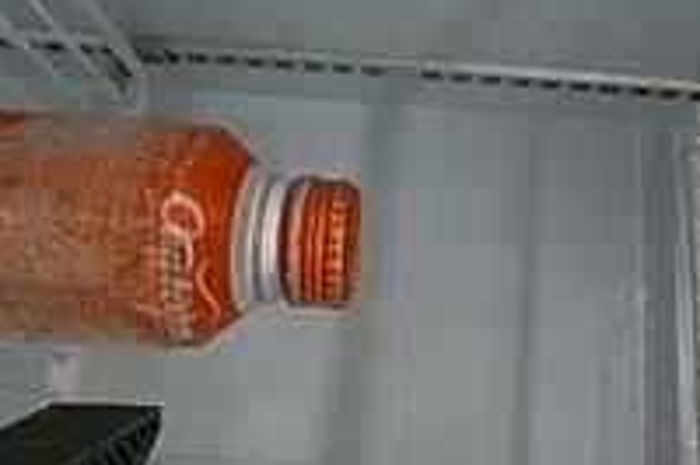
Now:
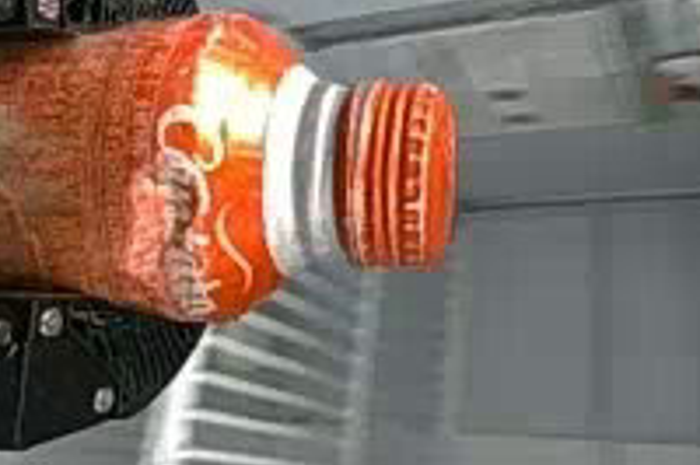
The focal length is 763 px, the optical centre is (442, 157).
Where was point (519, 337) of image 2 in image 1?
hidden
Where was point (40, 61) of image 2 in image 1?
moved
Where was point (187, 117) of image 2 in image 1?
moved
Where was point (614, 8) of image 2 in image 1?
out of view
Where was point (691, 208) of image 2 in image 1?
[536, 108]
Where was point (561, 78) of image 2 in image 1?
out of view
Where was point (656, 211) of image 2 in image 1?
[479, 106]
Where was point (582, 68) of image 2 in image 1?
out of view
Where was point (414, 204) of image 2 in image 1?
moved
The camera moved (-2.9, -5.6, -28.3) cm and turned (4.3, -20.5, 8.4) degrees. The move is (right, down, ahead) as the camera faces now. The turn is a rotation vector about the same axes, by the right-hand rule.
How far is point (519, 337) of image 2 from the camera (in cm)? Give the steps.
Same point in image 1: hidden, so can't triangulate
Depth: about 64.8 cm
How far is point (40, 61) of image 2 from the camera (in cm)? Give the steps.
Same point in image 1: it moved, so can't triangulate
Depth: about 14.1 cm
